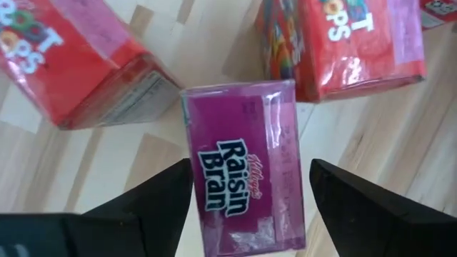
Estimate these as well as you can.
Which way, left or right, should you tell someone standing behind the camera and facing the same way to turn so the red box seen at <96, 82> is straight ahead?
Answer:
left
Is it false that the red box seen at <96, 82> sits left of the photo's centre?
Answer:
no
